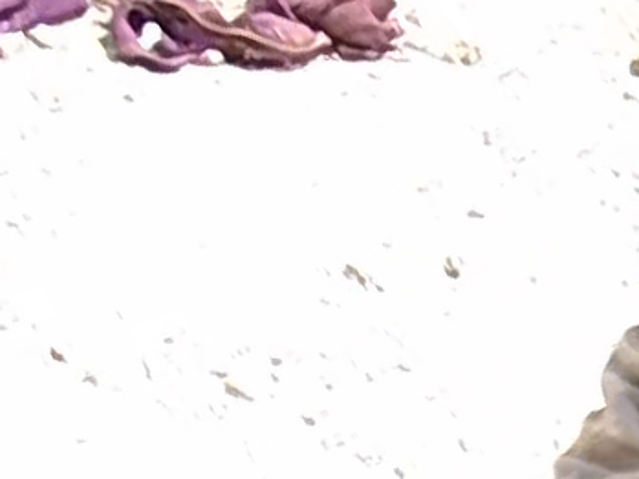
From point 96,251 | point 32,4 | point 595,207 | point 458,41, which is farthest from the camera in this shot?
point 458,41

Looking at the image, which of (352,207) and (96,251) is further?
(352,207)

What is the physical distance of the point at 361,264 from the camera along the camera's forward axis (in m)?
0.740

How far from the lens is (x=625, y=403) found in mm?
297

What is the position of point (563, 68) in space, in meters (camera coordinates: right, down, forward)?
(0.215, -0.151, 1.091)

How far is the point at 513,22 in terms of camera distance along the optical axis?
1164 mm

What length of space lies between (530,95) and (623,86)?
88 mm

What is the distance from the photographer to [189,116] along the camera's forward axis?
0.885m

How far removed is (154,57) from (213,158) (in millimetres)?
156

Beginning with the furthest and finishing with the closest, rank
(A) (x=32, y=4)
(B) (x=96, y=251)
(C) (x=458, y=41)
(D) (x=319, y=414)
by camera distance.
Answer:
(C) (x=458, y=41) > (A) (x=32, y=4) > (B) (x=96, y=251) > (D) (x=319, y=414)

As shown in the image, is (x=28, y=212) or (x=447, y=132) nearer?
(x=28, y=212)

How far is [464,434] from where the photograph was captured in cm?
63.2

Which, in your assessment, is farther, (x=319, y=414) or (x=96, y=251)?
(x=96, y=251)

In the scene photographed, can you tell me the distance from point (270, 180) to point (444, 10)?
451 millimetres

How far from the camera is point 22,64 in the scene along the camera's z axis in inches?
35.09

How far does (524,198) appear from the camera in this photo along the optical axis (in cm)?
84.6

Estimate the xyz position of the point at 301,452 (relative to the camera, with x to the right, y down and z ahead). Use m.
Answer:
(-0.009, 0.105, 0.588)

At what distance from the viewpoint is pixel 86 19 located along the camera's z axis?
98.8cm

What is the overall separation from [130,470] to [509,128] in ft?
1.587

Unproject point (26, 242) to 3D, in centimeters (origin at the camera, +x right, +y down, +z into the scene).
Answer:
(-16.5, 0.1, 67.3)

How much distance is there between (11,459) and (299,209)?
0.958 feet

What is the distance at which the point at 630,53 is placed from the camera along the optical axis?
113.8 cm

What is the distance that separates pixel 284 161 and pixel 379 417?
251 millimetres
